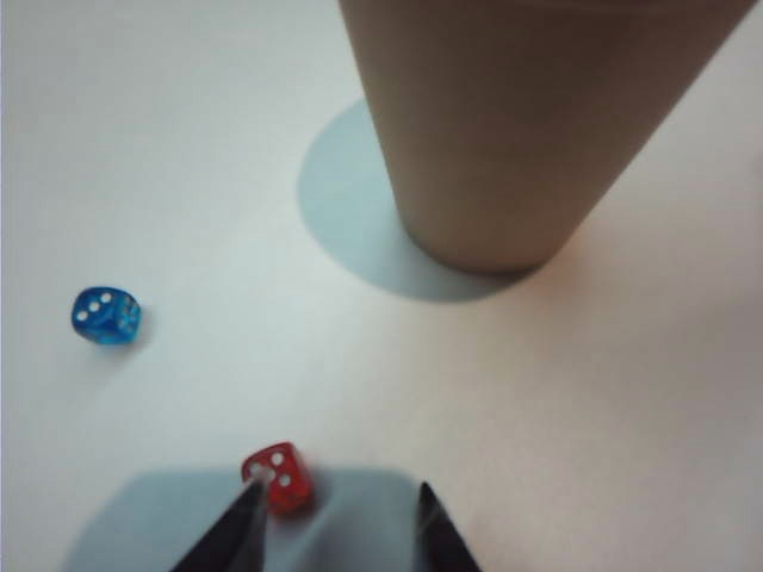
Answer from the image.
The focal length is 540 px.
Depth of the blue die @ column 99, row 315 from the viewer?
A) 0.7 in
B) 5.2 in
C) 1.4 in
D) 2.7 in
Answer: B
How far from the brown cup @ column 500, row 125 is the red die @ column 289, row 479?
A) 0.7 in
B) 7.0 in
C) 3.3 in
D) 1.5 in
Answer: C
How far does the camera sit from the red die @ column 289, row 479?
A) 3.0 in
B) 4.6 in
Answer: B
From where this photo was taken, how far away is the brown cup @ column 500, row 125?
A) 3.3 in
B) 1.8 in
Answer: A
